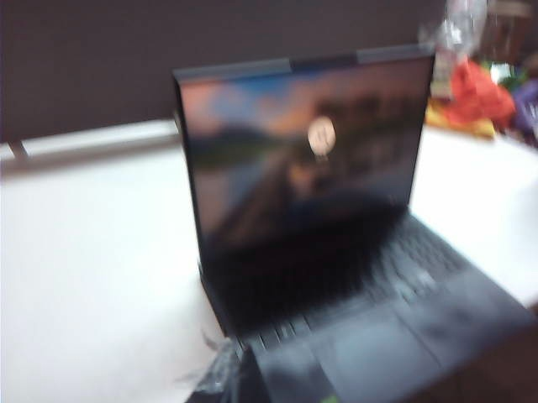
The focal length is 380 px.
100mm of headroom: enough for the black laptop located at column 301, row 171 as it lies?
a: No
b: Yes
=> a
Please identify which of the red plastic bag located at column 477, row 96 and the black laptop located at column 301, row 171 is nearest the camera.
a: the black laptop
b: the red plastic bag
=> a
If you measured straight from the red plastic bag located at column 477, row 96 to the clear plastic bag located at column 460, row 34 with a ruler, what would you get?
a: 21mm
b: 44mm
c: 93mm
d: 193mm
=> d
